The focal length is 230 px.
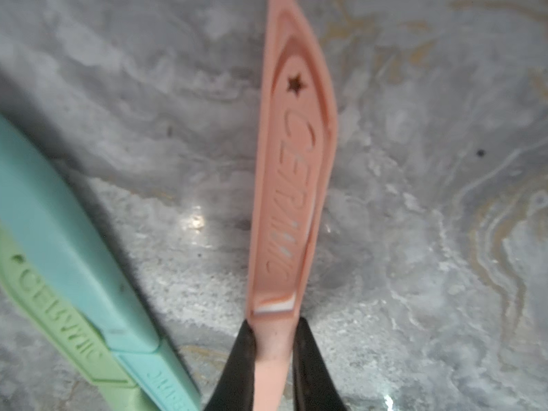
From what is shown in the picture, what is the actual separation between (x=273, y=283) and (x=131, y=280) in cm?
5.1

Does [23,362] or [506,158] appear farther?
[23,362]

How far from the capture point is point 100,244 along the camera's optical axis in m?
0.07

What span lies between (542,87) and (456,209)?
0.111 ft

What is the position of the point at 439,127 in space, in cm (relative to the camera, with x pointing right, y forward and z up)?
(4.3, 5.9, 1.9)

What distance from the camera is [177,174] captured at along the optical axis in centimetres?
6.3

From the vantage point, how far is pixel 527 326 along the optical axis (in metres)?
0.10

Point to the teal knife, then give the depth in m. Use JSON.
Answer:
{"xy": [46, 221], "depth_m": 0.058}

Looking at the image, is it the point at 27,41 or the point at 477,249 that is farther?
the point at 477,249

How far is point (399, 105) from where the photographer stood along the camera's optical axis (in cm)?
5.6

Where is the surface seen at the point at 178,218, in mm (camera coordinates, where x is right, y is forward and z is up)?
(-29, 70, -3)

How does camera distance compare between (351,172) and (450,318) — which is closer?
(351,172)

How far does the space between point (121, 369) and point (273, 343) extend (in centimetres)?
6.8

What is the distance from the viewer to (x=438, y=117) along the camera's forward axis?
0.06 meters

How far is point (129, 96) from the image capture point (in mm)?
53

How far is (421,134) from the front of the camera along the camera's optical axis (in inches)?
2.34

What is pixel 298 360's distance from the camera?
74 millimetres

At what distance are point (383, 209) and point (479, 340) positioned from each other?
9.6 centimetres
